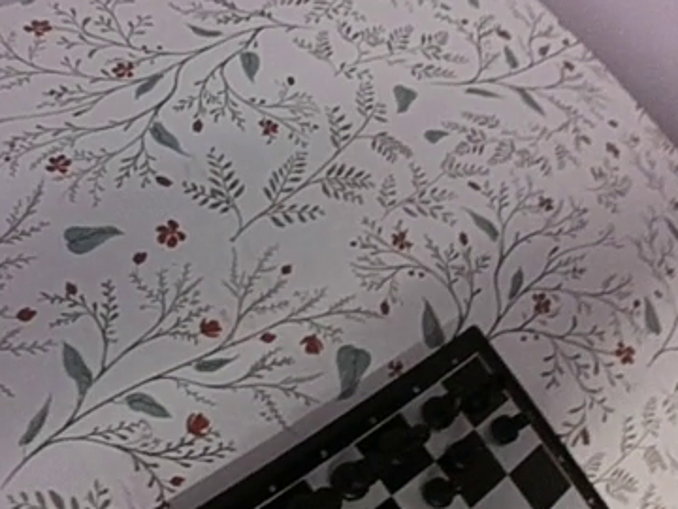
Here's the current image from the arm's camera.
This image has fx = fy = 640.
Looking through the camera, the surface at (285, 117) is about 423 mm away.
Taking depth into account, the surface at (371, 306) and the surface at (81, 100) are 221 mm apart.
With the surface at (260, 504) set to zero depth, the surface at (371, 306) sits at 95 mm.
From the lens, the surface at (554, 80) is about 561 mm away.
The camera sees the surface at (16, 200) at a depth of 328 mm.
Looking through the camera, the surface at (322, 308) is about 358 mm away.
